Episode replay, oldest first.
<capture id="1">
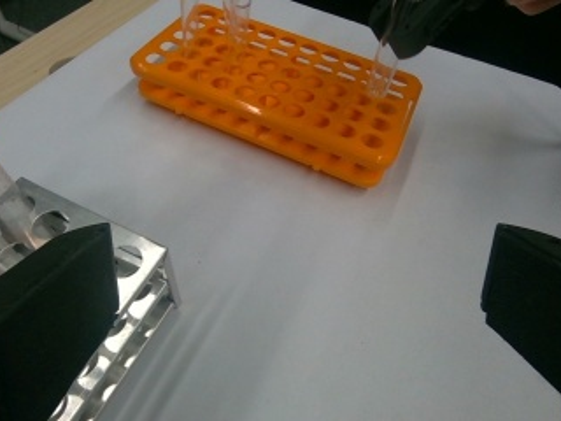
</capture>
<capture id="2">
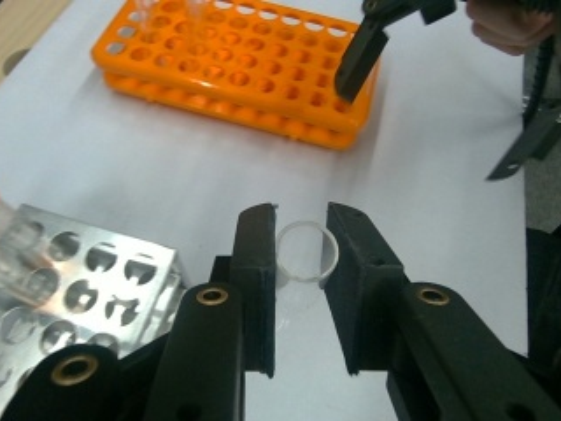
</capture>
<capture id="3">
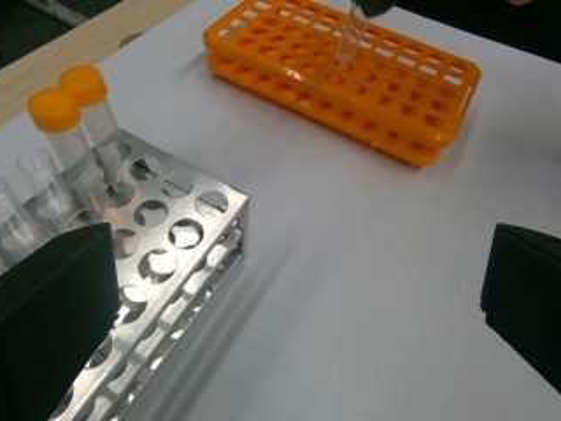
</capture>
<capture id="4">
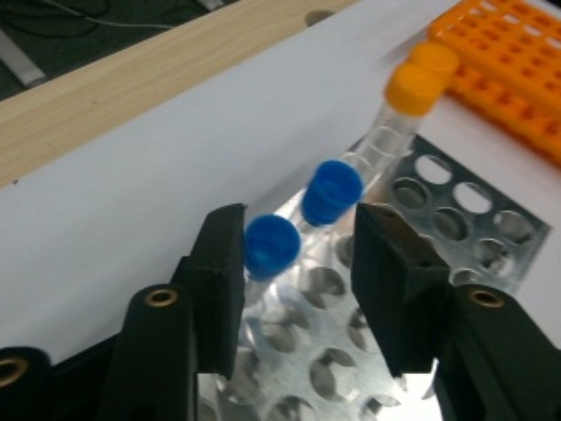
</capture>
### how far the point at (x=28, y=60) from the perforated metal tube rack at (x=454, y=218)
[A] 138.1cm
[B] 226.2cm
A

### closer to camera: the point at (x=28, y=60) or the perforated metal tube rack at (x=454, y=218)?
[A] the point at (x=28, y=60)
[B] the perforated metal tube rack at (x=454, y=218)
B

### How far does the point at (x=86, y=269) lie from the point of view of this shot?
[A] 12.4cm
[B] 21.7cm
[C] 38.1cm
B

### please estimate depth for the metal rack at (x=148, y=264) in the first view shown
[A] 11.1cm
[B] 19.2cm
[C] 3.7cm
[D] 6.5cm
B

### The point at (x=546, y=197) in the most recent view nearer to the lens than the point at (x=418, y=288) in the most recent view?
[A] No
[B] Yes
A

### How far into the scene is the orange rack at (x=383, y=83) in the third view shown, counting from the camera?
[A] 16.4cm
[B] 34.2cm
B

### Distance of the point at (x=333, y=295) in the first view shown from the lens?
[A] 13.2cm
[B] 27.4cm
B

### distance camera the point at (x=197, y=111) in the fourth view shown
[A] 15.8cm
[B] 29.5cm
B

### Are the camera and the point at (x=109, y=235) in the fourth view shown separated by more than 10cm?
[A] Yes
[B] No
A

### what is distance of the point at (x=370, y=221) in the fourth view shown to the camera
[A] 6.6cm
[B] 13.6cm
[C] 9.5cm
C

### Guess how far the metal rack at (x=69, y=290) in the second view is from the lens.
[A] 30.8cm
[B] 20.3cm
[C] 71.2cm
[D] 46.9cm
B

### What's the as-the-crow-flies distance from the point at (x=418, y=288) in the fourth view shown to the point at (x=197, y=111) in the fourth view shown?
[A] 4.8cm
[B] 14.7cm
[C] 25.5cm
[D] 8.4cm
C

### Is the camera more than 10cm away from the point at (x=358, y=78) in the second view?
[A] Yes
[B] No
A

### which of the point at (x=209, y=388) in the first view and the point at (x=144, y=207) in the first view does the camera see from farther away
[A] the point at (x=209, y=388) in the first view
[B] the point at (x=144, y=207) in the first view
B

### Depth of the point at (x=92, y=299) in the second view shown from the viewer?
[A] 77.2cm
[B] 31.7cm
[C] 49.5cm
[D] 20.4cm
D

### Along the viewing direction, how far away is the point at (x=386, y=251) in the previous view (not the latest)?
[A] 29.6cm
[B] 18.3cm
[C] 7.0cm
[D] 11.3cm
A

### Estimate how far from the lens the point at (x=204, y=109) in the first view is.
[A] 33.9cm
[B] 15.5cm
A

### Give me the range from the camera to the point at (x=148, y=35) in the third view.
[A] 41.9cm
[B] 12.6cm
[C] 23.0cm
A

